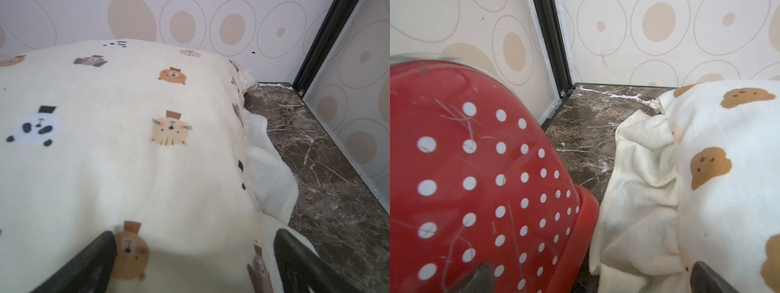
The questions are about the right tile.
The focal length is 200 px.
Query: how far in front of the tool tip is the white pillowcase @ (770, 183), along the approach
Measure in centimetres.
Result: ~4.3 centimetres
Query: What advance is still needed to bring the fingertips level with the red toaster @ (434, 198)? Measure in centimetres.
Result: ~0.7 centimetres
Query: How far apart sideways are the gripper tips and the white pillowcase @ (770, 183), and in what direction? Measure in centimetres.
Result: 11.3 centimetres right
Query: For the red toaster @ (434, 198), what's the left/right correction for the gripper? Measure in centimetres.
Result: 6.9 centimetres left
